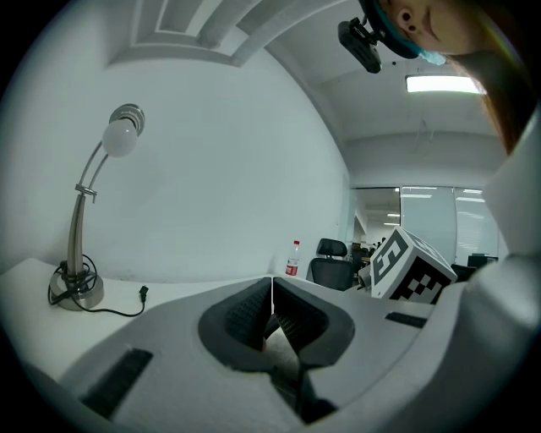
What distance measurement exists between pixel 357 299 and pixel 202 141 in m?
0.595

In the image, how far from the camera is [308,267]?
3.574 feet

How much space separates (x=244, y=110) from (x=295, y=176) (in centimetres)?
51.7

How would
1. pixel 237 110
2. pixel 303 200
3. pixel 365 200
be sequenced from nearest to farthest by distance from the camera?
1. pixel 237 110
2. pixel 303 200
3. pixel 365 200

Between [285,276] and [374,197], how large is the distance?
15.957ft

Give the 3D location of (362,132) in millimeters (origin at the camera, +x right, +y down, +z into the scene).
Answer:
(1907, -1758, 2060)

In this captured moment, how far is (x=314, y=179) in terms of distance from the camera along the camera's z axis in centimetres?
107.7

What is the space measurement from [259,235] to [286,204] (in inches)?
11.10

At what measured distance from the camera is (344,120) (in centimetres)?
194.6

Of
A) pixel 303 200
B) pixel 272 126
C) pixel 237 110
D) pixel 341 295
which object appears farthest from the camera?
pixel 303 200

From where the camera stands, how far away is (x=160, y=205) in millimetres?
345

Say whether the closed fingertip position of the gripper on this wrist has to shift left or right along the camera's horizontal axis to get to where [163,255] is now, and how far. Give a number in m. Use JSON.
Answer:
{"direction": "left", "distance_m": 0.380}

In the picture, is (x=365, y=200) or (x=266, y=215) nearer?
(x=266, y=215)

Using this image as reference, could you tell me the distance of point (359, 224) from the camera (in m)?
4.389

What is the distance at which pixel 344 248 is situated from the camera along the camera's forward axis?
1230 mm

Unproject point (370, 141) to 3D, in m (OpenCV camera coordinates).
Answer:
(2.151, -1.612, 2.120)

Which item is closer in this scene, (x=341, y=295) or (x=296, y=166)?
(x=341, y=295)

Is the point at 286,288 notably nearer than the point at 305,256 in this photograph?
Yes

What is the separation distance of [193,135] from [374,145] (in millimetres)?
3229

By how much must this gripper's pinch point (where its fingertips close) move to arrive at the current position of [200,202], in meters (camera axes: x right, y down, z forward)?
(-0.275, -0.104, 0.336)

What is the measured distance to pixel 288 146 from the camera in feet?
2.614

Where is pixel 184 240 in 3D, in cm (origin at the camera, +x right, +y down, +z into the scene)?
(-31.4, 9.0, 40.8)

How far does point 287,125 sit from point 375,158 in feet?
7.997

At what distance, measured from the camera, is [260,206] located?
25.83 inches

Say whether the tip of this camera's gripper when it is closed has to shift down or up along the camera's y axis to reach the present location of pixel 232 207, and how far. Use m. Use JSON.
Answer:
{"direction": "up", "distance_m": 0.090}

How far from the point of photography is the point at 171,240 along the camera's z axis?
37.4 centimetres

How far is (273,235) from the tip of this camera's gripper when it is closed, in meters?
0.627
